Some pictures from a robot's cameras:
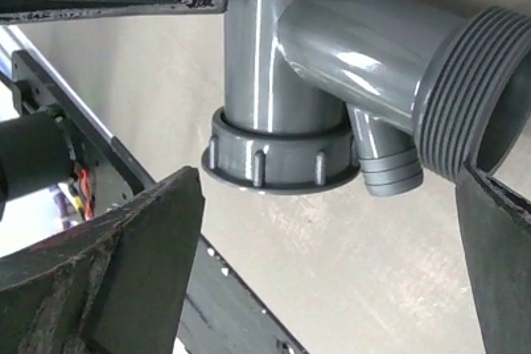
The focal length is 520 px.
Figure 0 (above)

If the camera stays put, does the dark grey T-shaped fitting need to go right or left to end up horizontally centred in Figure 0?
Left
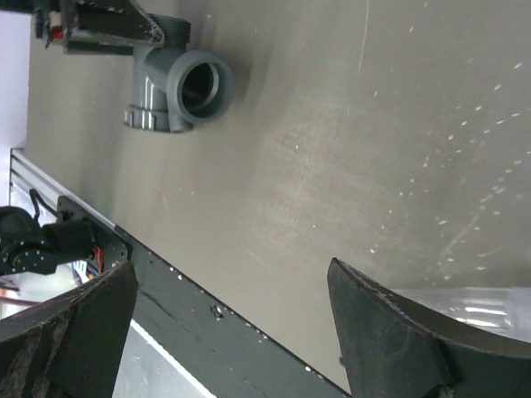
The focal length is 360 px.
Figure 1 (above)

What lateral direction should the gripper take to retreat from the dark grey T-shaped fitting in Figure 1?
Right
